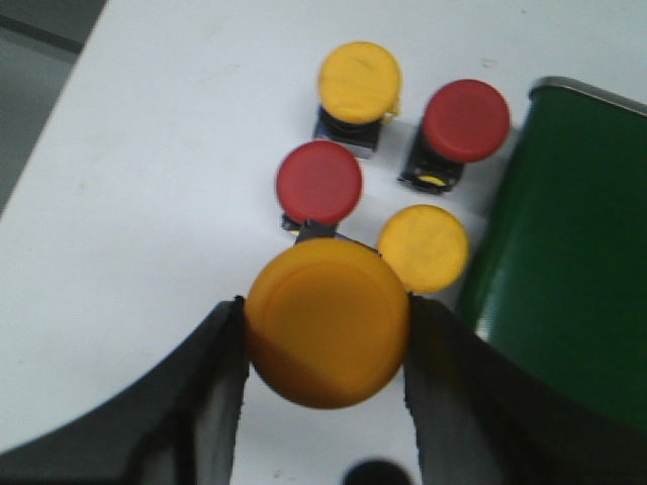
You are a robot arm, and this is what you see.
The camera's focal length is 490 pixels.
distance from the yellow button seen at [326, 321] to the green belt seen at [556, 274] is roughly 14 cm
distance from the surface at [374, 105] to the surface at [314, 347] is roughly 14 cm
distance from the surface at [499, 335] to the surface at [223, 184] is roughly 17 cm
